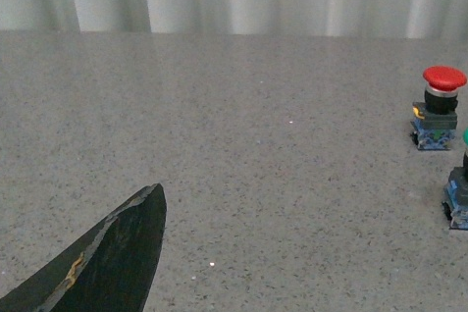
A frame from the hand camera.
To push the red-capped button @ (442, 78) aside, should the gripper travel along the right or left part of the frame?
right
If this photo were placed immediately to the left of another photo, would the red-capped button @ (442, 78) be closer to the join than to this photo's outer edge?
yes
